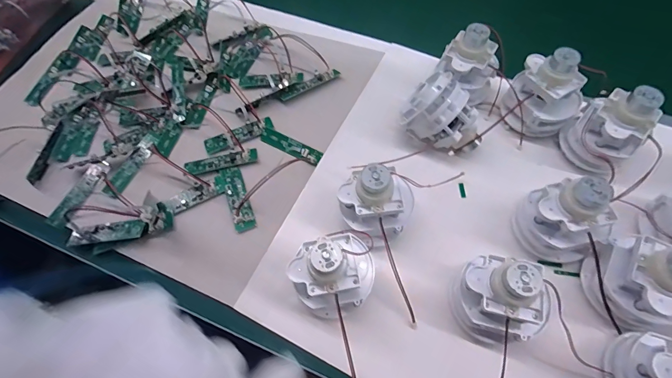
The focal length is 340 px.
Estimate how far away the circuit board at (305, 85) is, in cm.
42.8
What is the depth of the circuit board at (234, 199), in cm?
36.6
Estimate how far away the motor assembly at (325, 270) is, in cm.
28.4
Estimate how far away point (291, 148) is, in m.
0.387
